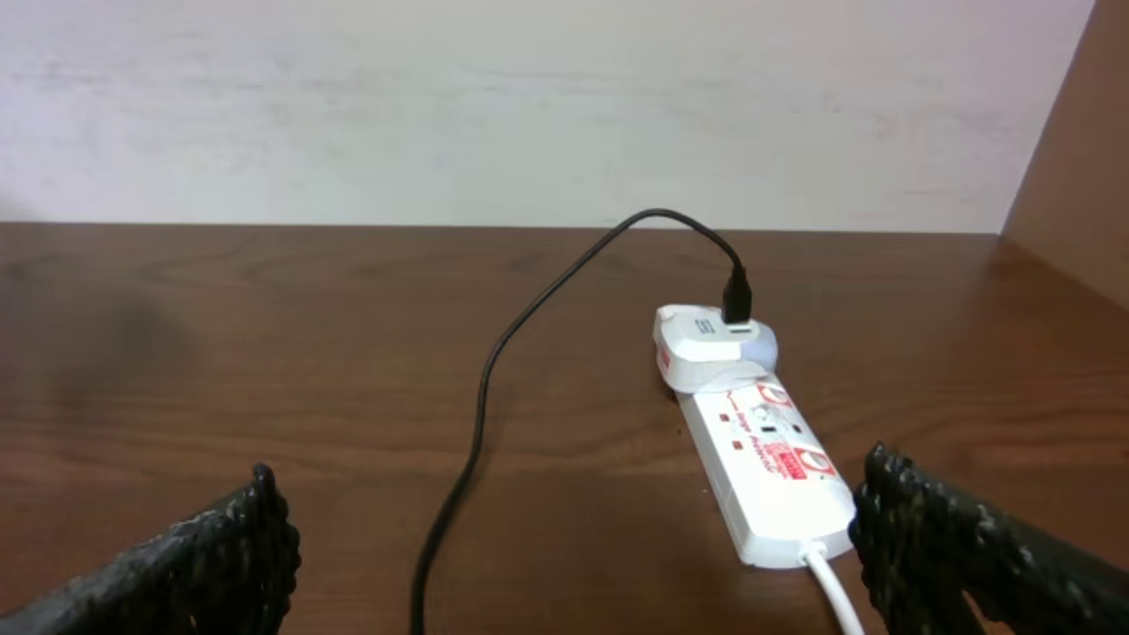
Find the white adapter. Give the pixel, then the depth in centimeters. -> (708,339), 34 centimetres
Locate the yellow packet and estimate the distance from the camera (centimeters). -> This image doesn't seem to have a yellow packet in it.
